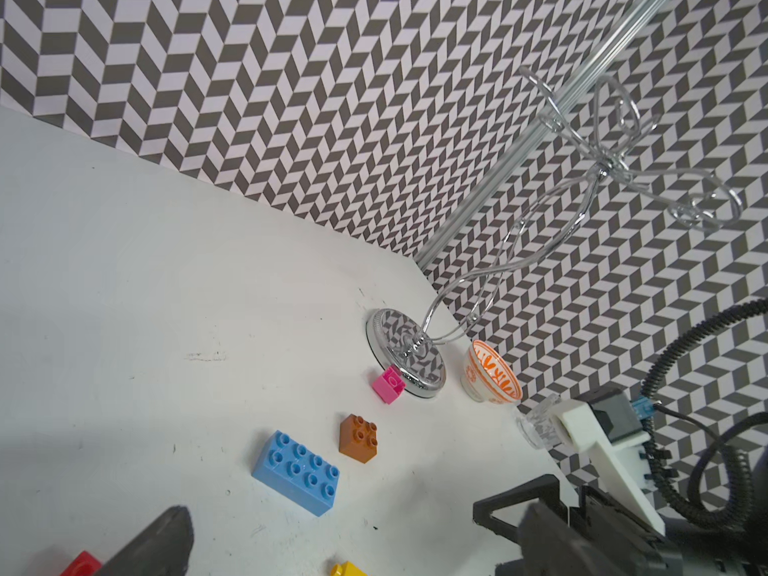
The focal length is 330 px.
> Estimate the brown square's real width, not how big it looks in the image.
3.7cm
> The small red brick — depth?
15.9cm
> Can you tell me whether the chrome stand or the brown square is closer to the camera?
The brown square
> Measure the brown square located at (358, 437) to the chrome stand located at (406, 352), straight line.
19.2cm
